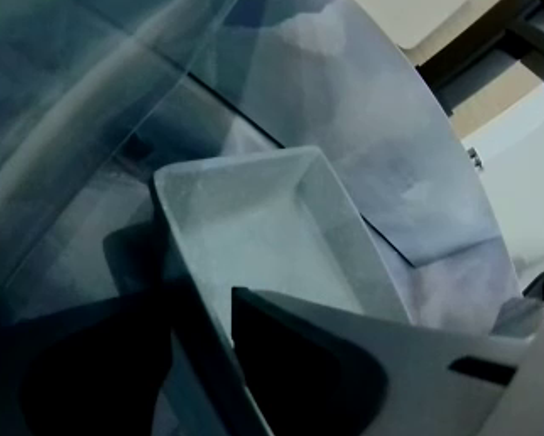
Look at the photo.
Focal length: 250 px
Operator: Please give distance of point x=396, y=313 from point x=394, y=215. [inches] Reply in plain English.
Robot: Between point x=396, y=313 and point x=394, y=215, the distance is 5 inches.
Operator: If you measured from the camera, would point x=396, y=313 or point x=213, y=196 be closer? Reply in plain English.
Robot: In the depth comparison of point x=396, y=313 and point x=213, y=196, the closer one is point x=213, y=196.
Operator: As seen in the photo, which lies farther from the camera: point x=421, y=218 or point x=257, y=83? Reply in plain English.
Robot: Of point x=421, y=218 and point x=257, y=83, the more distant from the viewpoint is point x=421, y=218.
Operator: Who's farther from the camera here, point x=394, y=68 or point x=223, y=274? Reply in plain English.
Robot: Of point x=394, y=68 and point x=223, y=274, the camera is farther from point x=394, y=68.
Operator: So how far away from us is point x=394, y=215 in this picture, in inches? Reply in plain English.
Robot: The camera's distance to point x=394, y=215 comes out to 12 inches.
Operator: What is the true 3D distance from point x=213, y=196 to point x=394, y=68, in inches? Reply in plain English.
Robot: Between point x=213, y=196 and point x=394, y=68, the distance is 7 inches.
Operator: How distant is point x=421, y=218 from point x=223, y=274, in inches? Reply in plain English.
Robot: The estimated distance from point x=421, y=218 to point x=223, y=274 is 10 inches.
